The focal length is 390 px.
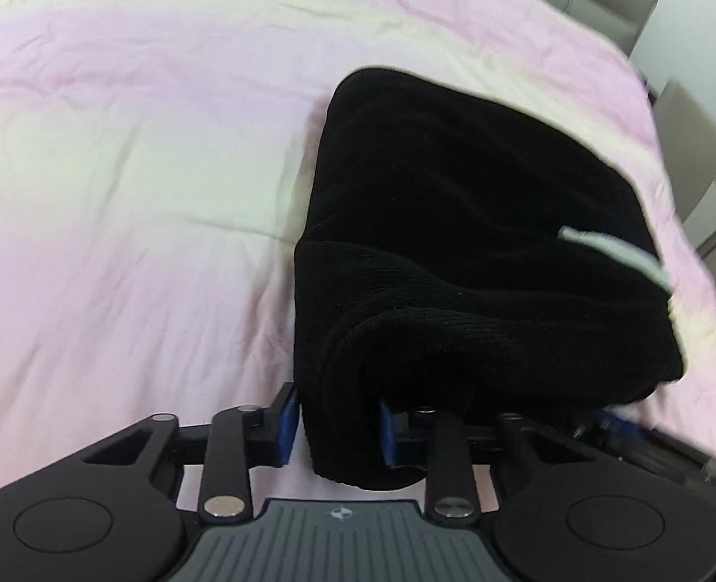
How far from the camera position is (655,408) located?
0.874 ft

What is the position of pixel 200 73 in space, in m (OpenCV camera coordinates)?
(-0.153, -0.217, 0.318)

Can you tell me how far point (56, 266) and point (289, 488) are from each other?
18.2 centimetres

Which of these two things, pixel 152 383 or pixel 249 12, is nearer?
pixel 152 383

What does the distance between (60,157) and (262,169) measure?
6.30 inches

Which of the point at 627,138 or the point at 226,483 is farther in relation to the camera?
the point at 627,138

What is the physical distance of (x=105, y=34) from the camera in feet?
1.06

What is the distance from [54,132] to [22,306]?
0.531 ft

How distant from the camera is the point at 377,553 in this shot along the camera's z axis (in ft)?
0.16

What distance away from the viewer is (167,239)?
0.21 metres

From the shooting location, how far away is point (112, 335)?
17.5cm

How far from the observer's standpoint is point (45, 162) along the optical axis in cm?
20.7

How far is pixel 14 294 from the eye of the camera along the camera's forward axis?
0.526 ft

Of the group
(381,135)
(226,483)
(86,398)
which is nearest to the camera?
(226,483)

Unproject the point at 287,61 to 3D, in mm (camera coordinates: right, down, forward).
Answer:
(-76, -259, 378)

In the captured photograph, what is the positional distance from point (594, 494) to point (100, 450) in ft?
0.34

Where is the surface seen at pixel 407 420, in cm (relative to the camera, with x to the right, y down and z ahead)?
(1.4, 3.5, 10.1)

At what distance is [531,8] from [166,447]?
119.5 cm

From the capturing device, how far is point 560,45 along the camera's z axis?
29.93 inches

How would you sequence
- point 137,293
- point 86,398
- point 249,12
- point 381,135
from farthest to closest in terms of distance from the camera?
point 249,12 → point 381,135 → point 137,293 → point 86,398

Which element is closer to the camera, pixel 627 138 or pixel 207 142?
pixel 207 142

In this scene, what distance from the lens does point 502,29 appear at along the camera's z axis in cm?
70.8

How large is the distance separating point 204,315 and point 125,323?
1.78 inches
